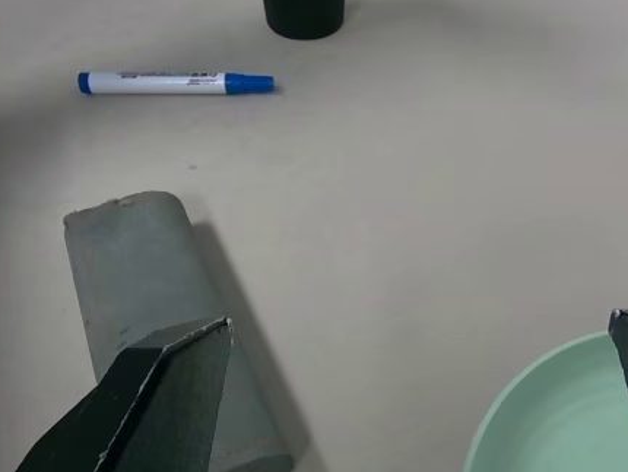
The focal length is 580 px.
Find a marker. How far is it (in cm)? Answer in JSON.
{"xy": [95, 82], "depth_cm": 35.5}
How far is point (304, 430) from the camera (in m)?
0.234
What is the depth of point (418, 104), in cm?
36.3
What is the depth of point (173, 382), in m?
0.078
